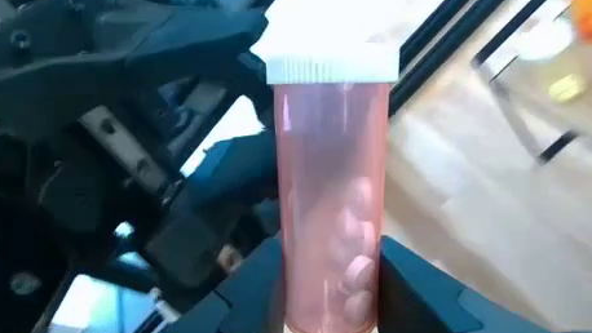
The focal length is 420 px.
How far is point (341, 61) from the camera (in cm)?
8.1
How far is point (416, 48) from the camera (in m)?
0.640
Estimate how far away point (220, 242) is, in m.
0.165
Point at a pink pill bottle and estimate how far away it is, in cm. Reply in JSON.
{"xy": [331, 83], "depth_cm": 8.2}
